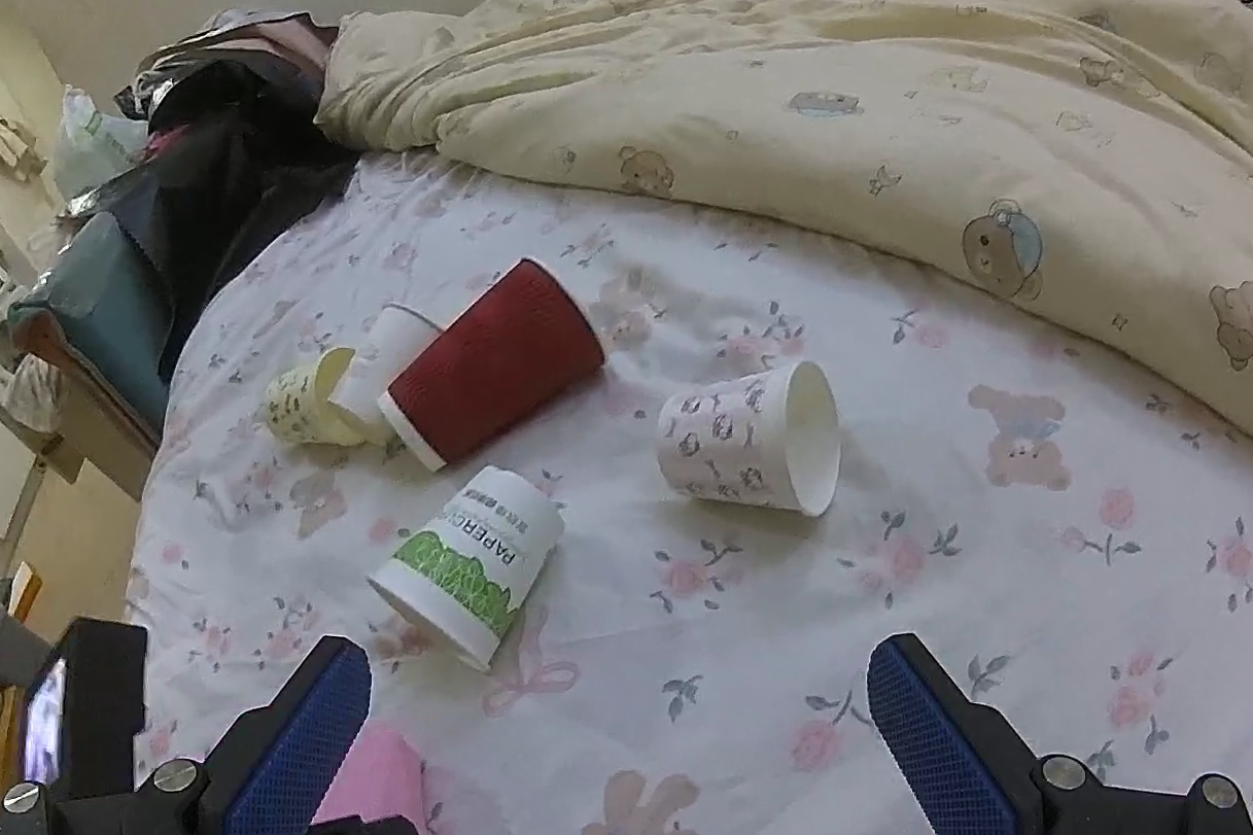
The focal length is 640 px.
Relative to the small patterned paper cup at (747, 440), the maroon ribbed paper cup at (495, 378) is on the left in the image.
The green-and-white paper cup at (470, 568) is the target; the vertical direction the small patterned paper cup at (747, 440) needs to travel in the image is down.
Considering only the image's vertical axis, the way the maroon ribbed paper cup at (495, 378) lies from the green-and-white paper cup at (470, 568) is up.
